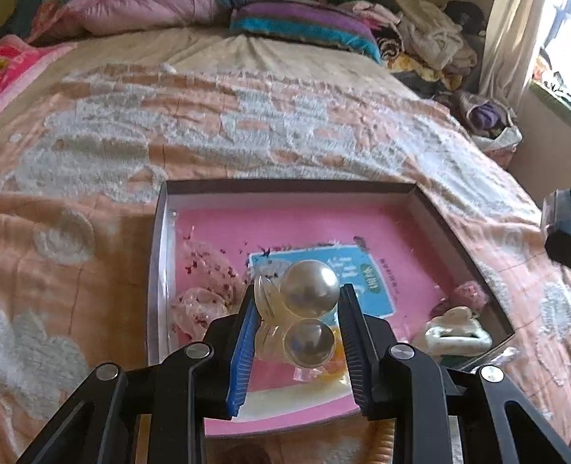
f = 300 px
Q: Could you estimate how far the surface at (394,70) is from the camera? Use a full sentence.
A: The range from the camera to the surface at (394,70) is 55.0 inches.
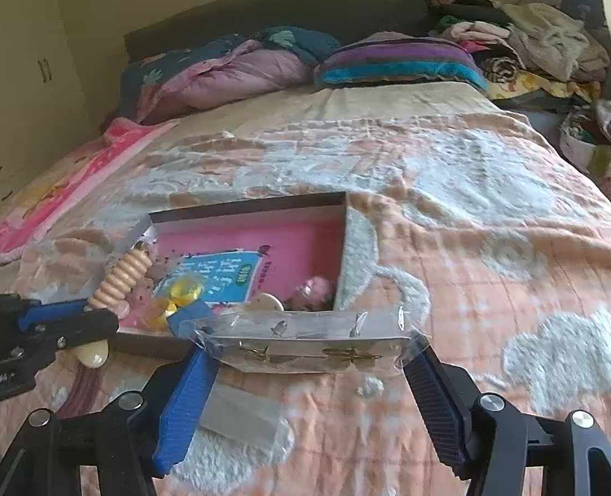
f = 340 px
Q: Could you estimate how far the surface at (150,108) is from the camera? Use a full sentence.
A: The range from the camera to the surface at (150,108) is 50.0 inches.
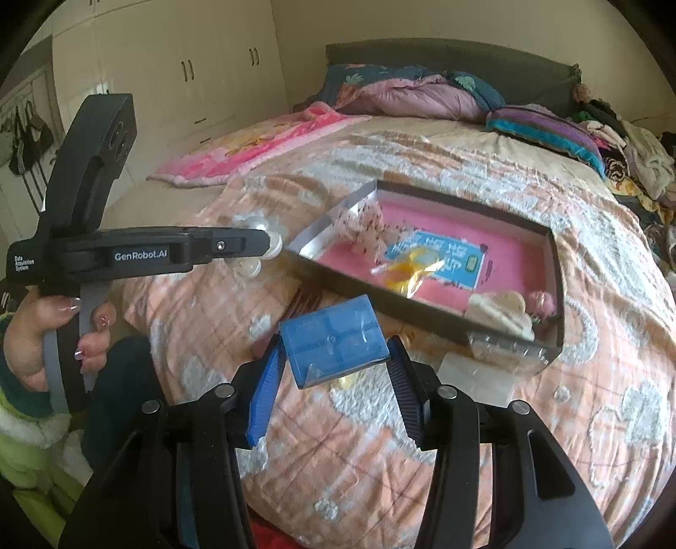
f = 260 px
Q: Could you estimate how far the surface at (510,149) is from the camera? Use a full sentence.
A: The range from the camera to the surface at (510,149) is 27.1 inches.
